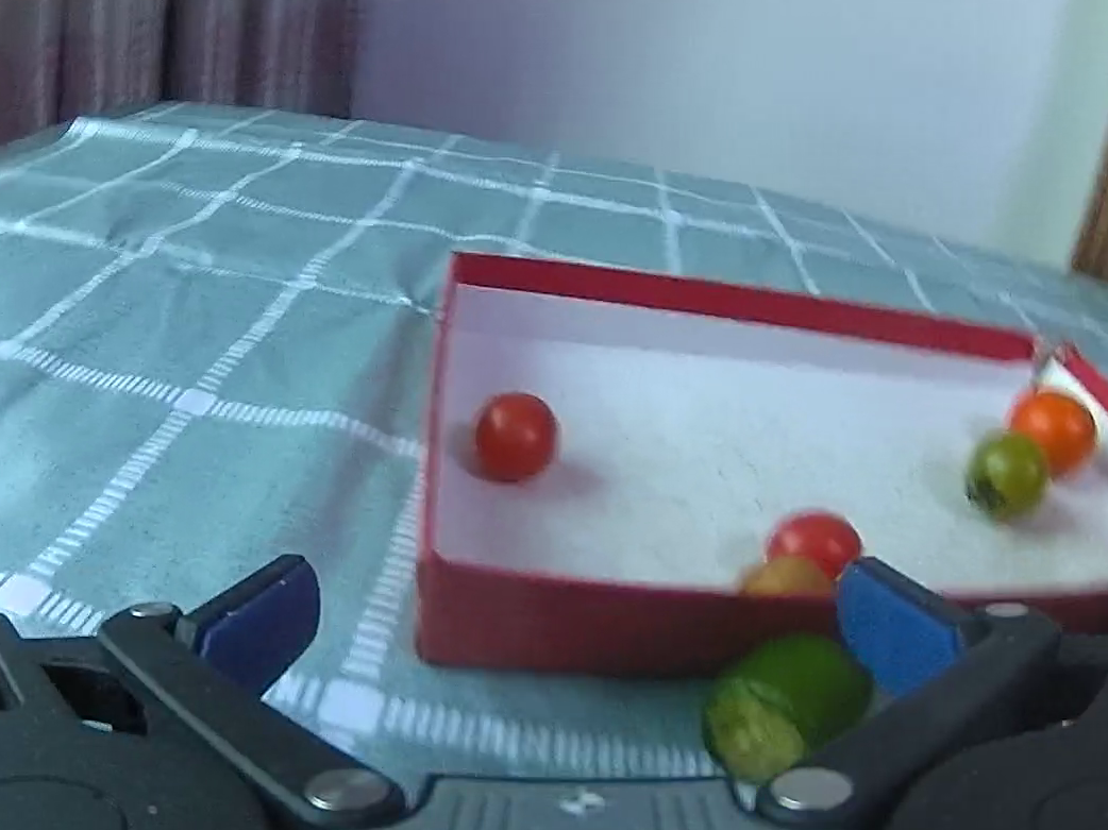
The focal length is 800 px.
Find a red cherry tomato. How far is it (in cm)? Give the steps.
Position in the image: (517, 423)
Endpoints: (516, 392), (516, 483)
Apparent span = 483 − 392 = 91 px
True span ≈ 2.7 cm
Depth = focal length × true span / apparent span = 800 × 2.7 / 91 = 23.7 cm
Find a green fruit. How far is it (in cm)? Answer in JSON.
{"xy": [1007, 471], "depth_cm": 26.2}
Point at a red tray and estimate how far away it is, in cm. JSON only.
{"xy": [711, 409], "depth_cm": 30.5}
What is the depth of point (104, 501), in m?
0.20
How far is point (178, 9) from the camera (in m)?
0.87
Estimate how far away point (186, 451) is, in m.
0.23
